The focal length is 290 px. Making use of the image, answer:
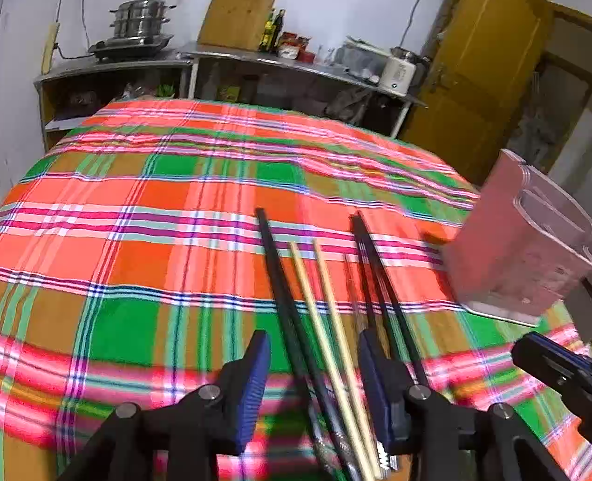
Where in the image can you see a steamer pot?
(140, 23)

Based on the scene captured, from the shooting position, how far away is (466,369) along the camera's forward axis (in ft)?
0.606

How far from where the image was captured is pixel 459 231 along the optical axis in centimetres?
27.7

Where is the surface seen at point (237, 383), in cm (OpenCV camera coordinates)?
(-1.9, 4.5, 8.1)

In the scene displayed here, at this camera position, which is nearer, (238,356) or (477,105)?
(238,356)

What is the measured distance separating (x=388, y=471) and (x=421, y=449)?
11.1 centimetres

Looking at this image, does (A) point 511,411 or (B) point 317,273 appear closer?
(A) point 511,411

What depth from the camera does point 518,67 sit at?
116.9 centimetres

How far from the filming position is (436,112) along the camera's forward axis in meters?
1.374

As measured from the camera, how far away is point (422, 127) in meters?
1.426

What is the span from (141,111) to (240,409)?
19.66 inches

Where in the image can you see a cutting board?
(240, 13)

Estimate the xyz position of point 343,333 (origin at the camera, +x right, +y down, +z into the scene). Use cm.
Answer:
(3.3, 6.4, 18.9)

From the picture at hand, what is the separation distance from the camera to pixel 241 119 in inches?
17.89

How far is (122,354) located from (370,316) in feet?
0.572

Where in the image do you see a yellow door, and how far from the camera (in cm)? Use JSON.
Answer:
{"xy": [480, 83], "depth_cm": 125.7}

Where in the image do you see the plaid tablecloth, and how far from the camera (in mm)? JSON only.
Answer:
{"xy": [140, 269], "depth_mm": 182}

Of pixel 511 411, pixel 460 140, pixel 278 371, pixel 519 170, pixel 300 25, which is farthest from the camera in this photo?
pixel 460 140

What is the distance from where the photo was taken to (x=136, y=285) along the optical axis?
0.172 m

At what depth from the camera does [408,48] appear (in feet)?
4.608

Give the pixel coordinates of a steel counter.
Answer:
[248,53]

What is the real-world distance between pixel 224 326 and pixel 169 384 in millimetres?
52
